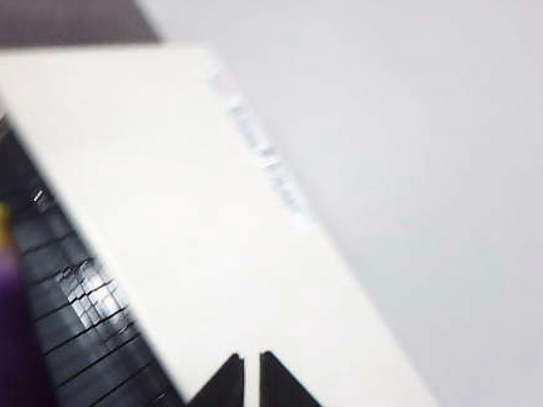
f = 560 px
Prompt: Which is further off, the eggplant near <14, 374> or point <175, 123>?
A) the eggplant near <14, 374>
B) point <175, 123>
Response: B) point <175, 123>

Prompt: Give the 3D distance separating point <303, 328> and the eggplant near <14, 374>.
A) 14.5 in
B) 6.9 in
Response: B) 6.9 in

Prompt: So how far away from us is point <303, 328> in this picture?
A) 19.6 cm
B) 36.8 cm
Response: B) 36.8 cm

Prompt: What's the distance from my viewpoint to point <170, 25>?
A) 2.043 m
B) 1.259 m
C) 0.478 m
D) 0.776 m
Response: D) 0.776 m

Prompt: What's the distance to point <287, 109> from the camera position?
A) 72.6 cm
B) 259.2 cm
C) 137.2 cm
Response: A) 72.6 cm

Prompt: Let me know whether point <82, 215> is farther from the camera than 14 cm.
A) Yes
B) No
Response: A) Yes

